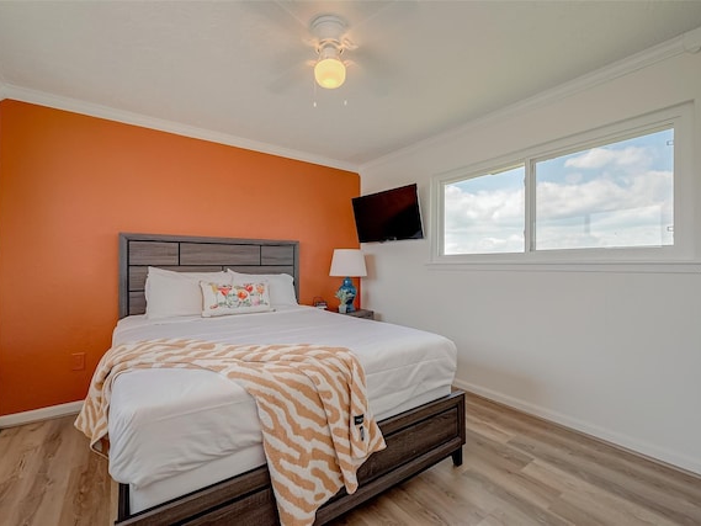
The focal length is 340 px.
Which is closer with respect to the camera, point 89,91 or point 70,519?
point 70,519

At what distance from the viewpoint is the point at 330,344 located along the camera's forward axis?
178cm

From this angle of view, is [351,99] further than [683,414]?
Yes

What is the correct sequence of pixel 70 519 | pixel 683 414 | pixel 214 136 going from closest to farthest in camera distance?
pixel 70 519, pixel 683 414, pixel 214 136

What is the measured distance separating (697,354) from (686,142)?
122 centimetres

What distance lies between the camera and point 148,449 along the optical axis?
3.46 ft

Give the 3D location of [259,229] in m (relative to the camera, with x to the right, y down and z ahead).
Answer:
(-0.97, -0.35, 3.57)

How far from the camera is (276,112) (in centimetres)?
283

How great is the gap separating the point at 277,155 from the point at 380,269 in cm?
176

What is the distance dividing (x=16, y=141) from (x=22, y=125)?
0.13 m

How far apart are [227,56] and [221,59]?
2.5 inches

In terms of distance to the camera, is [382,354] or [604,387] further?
[604,387]

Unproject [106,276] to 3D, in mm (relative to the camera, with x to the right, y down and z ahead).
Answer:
(-2012, 112, 2758)

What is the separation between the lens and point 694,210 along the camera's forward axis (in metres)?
1.92

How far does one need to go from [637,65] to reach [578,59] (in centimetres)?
36

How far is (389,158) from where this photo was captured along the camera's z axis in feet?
13.0

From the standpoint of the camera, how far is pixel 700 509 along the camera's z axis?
5.30ft

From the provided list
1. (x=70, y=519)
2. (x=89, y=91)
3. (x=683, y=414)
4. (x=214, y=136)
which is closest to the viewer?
(x=70, y=519)

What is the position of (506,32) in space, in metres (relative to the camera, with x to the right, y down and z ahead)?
(0.87, -1.28, 1.87)

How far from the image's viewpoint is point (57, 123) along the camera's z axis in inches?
102

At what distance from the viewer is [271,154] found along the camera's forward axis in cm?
365

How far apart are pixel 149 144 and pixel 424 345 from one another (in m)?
2.87

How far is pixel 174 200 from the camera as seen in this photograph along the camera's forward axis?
10.1ft
